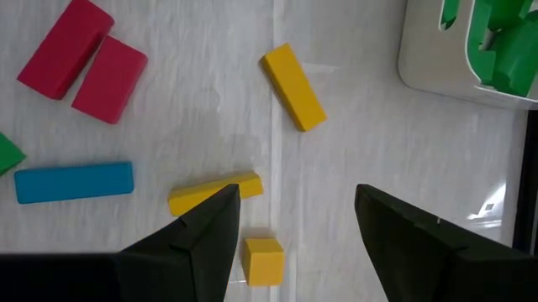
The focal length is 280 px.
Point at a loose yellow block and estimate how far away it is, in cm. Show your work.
Position in the image: (292, 86)
Opposite edges: (273, 50), (313, 126)
Apparent size = sqrt((313 - 273)**2 + (126 - 50)**2) = 86 px
Actual size ~ 7.5 cm
Depth = focal length * actual size / apparent size = 280 * 7.5 / 86 = 24.4 cm
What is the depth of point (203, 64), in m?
0.234
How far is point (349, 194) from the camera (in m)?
0.279
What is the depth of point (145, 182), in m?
0.232
